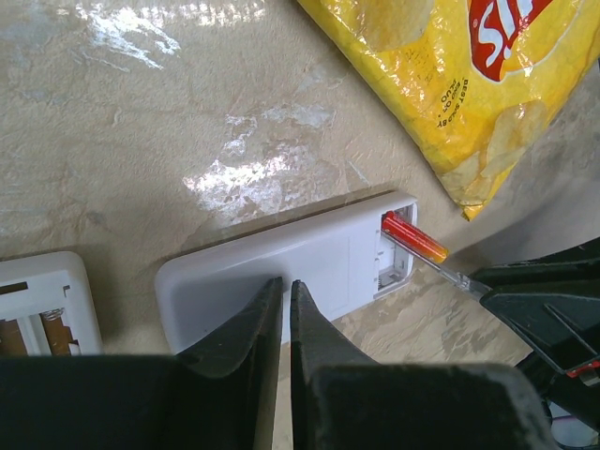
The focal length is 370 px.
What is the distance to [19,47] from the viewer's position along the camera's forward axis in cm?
9.8

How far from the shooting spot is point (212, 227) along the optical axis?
0.484 feet

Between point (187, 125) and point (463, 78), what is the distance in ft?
0.404

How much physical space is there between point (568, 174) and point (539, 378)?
0.248 metres

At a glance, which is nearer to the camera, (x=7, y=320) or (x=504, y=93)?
(x=7, y=320)

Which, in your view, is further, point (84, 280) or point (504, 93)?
point (504, 93)

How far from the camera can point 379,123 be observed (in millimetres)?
174

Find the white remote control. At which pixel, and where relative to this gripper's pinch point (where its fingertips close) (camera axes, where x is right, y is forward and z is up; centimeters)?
(281, 262), offset (-0.2, 0.2, 1.0)

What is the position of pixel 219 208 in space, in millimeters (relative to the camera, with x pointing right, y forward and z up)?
(-34, 146, 8)

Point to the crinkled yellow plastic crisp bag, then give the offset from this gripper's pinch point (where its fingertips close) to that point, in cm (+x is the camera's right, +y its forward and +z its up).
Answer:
(441,94), offset (6.7, 1.1, 8.3)

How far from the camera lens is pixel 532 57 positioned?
18.0cm

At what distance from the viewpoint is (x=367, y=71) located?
142 millimetres

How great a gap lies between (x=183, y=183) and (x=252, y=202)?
0.030 m

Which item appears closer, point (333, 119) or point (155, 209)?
point (155, 209)

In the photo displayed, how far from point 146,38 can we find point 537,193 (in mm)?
290

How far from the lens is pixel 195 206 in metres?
0.140

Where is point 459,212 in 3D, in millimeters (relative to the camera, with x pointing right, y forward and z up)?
(100, 236, 10)

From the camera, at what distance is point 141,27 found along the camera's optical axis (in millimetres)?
111

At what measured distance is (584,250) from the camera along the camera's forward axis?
228mm
